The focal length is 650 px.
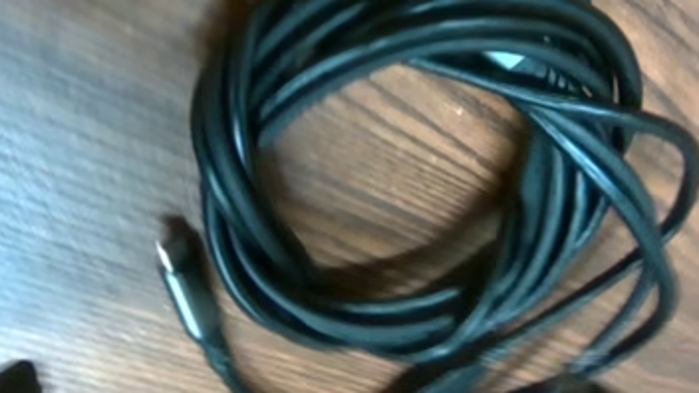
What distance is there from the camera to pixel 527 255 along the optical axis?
0.555 feet

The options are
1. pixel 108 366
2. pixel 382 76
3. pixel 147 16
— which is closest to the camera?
pixel 147 16

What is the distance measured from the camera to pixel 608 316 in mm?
226

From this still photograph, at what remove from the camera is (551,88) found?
14.7cm

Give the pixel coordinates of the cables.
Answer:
(416, 130)

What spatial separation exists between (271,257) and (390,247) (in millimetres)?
39

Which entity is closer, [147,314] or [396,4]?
[396,4]

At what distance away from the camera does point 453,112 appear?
16.2cm

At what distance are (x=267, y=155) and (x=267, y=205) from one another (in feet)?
0.04

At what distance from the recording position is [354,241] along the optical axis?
174 millimetres

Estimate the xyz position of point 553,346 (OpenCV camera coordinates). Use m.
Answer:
(0.068, 0.051, 0.225)

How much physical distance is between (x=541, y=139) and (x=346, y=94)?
0.05 m

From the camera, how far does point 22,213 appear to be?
0.461 feet

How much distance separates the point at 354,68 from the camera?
135 mm

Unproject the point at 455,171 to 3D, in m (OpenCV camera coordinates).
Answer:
(0.028, -0.007, 0.172)

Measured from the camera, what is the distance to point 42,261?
0.486 ft

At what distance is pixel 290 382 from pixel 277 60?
10.5cm

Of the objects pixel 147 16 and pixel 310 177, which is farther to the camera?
pixel 310 177
